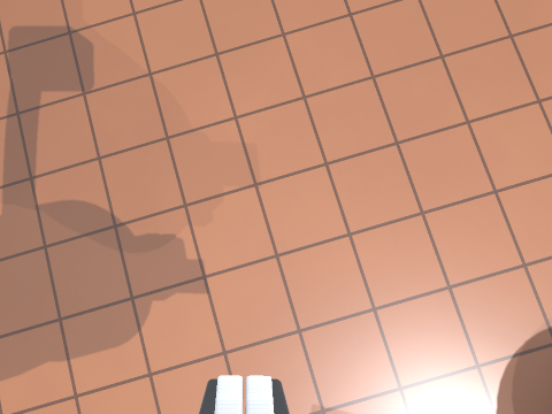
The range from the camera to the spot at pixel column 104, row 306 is 0.197 m.
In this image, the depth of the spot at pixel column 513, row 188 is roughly 0.209 m.
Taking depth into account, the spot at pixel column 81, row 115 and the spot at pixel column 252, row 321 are 0.143 m apart.
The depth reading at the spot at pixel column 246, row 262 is 0.202 m.
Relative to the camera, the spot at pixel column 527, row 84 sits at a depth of 0.217 m.
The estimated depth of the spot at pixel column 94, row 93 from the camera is 0.214 m.
